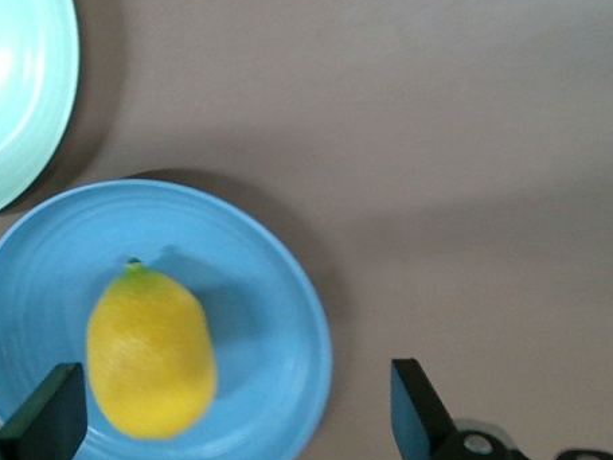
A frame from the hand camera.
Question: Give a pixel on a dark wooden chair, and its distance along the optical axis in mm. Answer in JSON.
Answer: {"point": null, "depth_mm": null}

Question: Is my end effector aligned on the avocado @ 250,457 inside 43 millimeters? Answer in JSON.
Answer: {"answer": null}

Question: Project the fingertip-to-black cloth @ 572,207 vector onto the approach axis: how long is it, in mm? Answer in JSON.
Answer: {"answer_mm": null}

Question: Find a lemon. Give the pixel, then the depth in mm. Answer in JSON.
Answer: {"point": [149, 354], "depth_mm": 235}

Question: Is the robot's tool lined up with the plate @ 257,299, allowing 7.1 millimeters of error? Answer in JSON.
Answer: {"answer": false}

